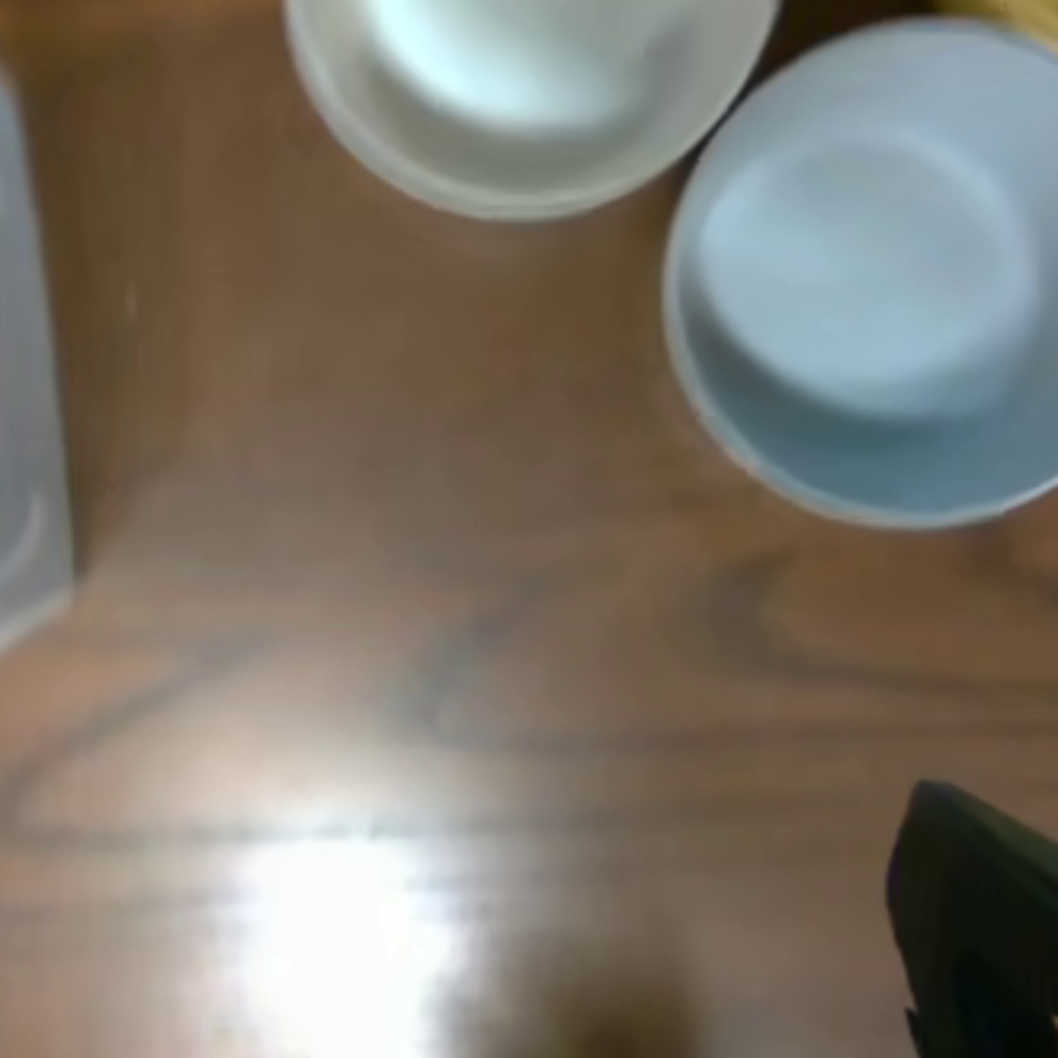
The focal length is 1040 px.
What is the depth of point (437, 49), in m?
0.301
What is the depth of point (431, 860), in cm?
31.9
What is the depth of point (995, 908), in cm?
7.5
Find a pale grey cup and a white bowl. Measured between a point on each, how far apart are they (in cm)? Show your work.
Pale grey cup: at (934, 251), depth ≈ 29.0 cm
White bowl: at (527, 36), depth ≈ 29.8 cm
Gap in the image plane ≈ 13.0 cm
Depth gap = 29.8 - 29.0 = 0.8 cm
Straight-line distance = sqrt(gap in the image plane^2 + depth gap^2) = sqrt(13.0^2 + 0.8^2) = 13.0 cm
